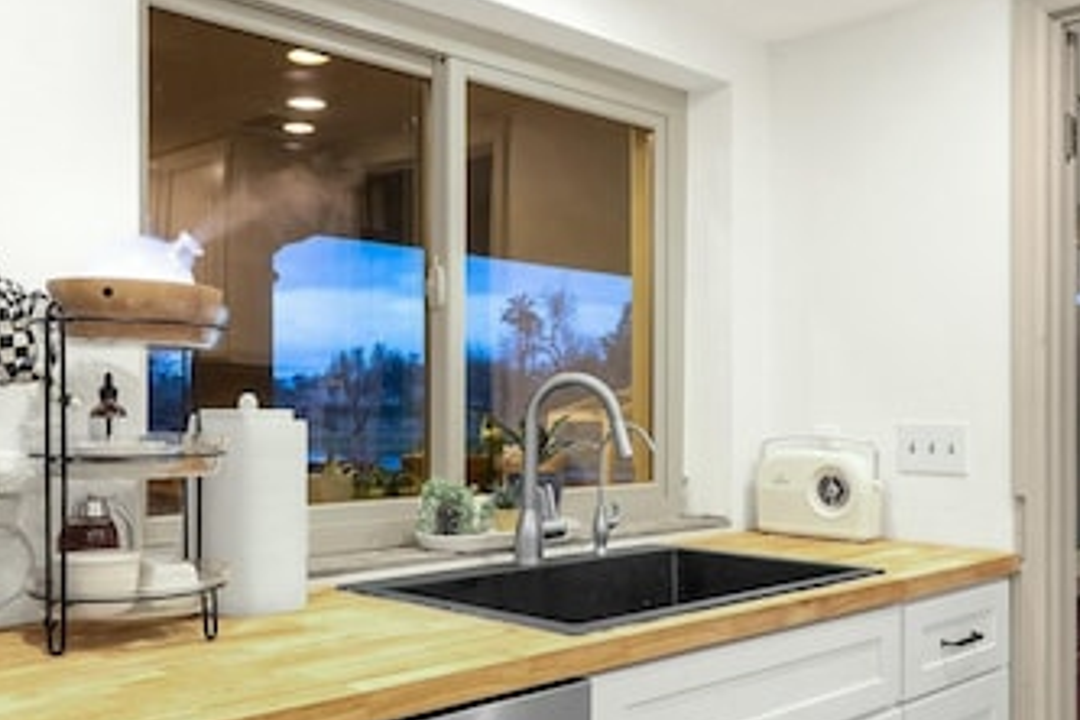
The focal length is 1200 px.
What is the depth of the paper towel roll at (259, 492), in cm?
176.2
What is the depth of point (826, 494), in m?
2.688
